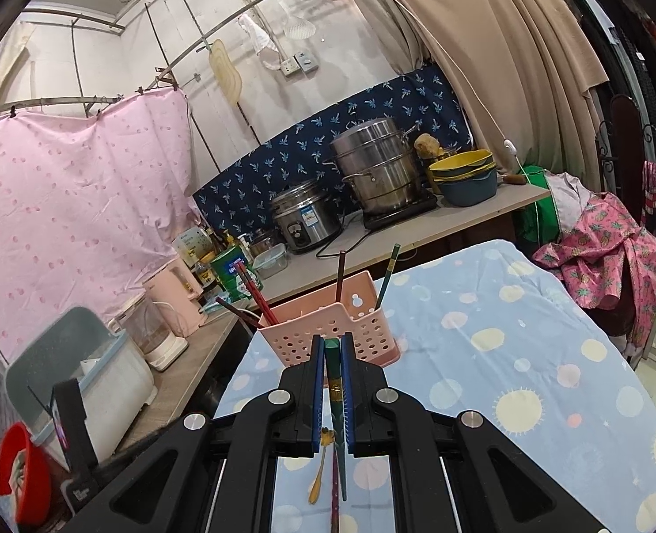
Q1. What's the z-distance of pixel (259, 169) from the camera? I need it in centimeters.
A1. The depth is 128.4 centimeters.

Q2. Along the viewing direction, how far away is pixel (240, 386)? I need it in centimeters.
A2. Its depth is about 52.2 centimeters.

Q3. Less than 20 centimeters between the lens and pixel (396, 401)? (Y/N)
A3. Y.

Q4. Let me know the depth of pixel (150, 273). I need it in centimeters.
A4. Around 97.2 centimeters.

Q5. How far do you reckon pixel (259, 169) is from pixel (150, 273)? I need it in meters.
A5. Somewhere around 0.714 meters.

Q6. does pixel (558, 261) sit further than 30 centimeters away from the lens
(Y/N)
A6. Y.

